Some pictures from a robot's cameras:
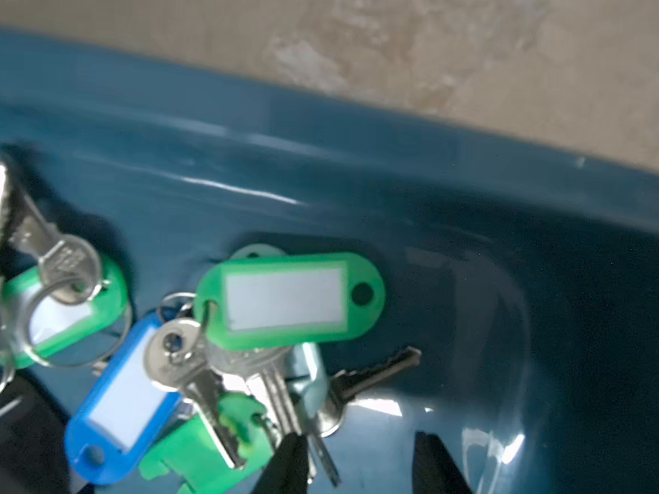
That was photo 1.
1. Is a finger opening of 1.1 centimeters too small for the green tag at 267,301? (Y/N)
Y
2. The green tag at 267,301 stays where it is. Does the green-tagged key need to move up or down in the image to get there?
up
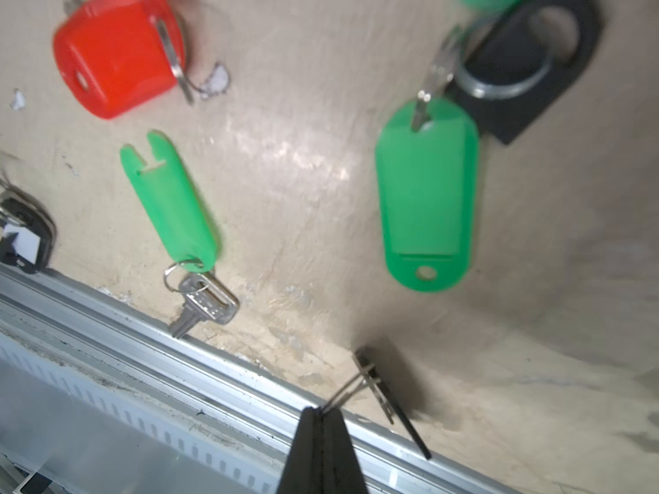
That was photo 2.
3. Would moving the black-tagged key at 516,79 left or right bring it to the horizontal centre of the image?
left
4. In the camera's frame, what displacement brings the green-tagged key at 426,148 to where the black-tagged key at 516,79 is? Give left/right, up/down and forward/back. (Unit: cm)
right: 1.3, up: 0.8 and back: 1.2
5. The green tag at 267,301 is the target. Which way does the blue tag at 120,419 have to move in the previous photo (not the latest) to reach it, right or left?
right
